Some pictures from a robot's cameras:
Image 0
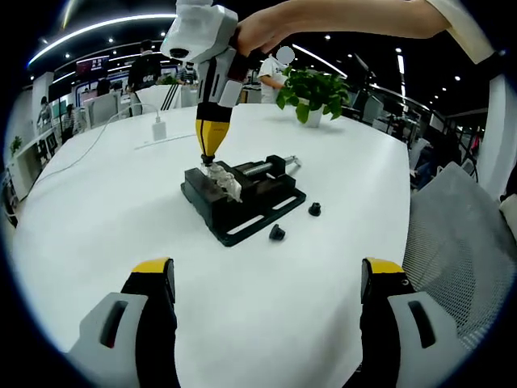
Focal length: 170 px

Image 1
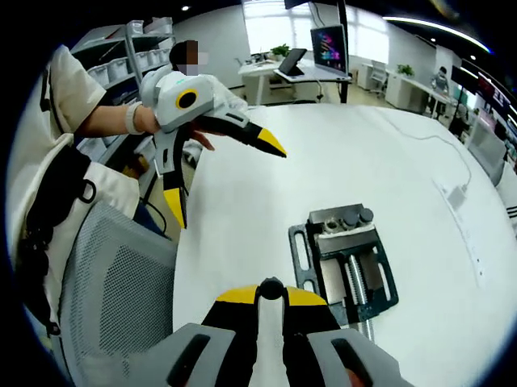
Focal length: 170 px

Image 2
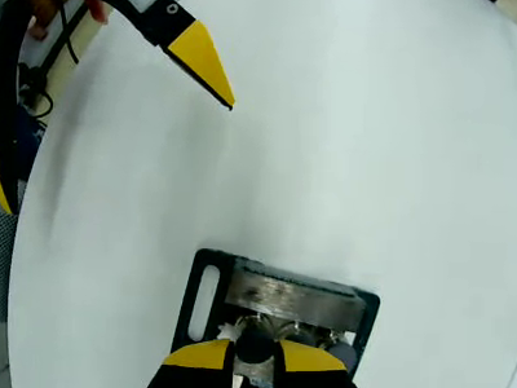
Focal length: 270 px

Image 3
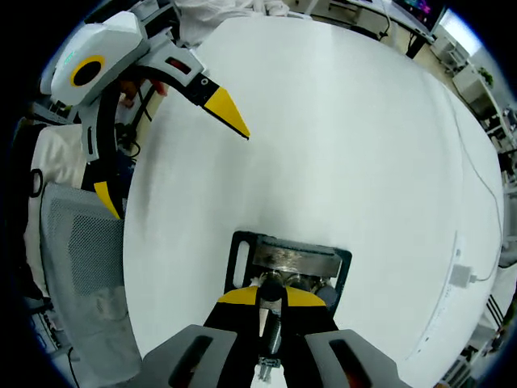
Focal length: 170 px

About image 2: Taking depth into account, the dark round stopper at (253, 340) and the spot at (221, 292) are 67 mm apart.
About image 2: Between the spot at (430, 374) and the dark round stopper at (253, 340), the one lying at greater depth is the spot at (430, 374).
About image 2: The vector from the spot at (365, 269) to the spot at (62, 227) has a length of 242 mm.
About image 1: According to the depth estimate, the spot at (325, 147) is 369 mm from the camera.
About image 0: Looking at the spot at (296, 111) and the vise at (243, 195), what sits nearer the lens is the vise at (243, 195).
